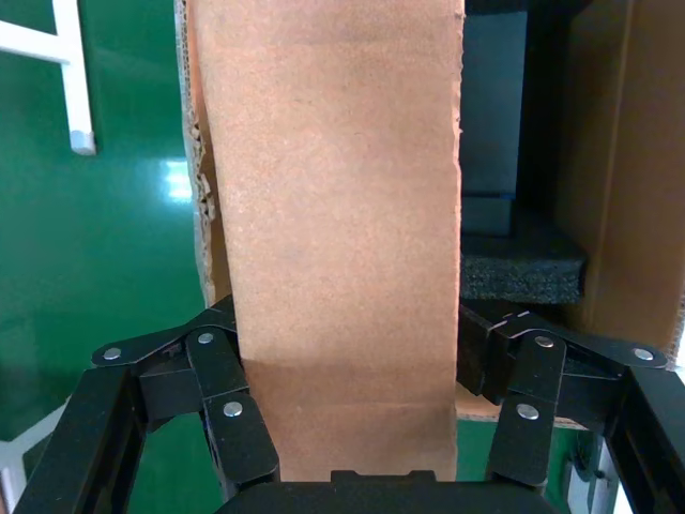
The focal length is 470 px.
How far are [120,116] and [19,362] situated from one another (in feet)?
3.203

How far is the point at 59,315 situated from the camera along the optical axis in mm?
1457

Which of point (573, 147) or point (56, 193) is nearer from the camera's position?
point (573, 147)

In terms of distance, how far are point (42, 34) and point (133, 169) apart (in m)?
0.373

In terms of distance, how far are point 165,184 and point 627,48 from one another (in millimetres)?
1131

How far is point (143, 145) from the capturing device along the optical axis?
1227 mm

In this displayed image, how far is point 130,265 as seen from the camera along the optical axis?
134.9cm

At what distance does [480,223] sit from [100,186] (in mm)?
1167

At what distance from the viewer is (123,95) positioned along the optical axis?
3.931 ft

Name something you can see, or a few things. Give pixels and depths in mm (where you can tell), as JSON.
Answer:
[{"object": "small box", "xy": [337, 213]}, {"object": "carton wall", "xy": [636, 160], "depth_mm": 341}]

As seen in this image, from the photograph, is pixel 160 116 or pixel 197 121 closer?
pixel 197 121

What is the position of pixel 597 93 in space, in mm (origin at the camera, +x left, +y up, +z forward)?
(-222, 143, 416)

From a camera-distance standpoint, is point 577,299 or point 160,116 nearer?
point 577,299

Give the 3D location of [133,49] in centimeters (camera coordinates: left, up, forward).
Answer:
(53.4, 52.8, 116.0)

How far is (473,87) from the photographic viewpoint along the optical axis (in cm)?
48.5

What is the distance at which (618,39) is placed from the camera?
1.244 feet

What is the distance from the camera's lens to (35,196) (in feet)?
4.400

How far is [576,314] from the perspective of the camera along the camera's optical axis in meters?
0.435
